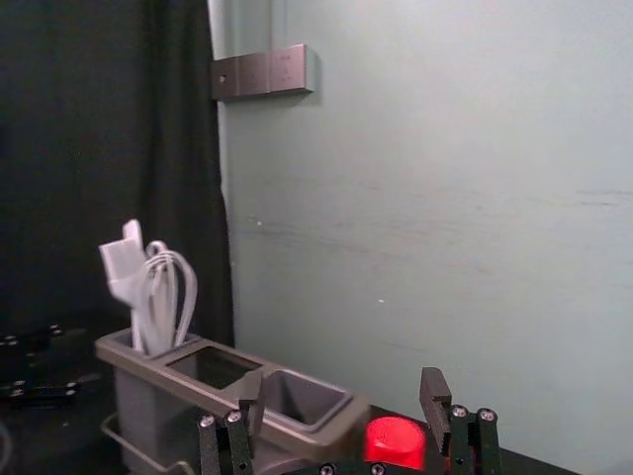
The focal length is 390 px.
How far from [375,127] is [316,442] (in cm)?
64.3

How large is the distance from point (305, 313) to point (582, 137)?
2.055 ft

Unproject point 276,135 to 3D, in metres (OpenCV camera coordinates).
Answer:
(-0.087, -0.231, 0.872)

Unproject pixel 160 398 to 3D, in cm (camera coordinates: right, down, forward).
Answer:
(-12.5, 12.9, 31.3)

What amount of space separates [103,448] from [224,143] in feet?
2.27

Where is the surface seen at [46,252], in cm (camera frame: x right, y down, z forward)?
(-53.6, 2.9, 77.1)

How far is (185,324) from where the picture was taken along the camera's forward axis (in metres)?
0.33

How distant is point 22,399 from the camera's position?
35.8cm

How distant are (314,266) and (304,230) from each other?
0.09m

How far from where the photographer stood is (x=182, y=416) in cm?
33.3

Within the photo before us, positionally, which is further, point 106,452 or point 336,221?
point 336,221

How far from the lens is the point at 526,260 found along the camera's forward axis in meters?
0.66

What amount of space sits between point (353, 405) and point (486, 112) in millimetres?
580

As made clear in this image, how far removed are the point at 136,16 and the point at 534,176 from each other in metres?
0.82

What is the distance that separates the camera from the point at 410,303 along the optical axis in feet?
2.53

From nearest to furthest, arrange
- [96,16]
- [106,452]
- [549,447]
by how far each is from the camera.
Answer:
[106,452] → [549,447] → [96,16]

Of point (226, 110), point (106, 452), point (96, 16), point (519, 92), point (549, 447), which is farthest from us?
point (226, 110)

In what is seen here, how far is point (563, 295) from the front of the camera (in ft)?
2.08

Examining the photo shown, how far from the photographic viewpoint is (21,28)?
26.84 inches

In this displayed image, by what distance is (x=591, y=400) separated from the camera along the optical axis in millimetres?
635

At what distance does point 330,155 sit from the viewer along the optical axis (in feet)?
2.67

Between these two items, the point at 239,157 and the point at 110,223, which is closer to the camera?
the point at 110,223

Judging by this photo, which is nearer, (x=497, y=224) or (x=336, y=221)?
(x=497, y=224)
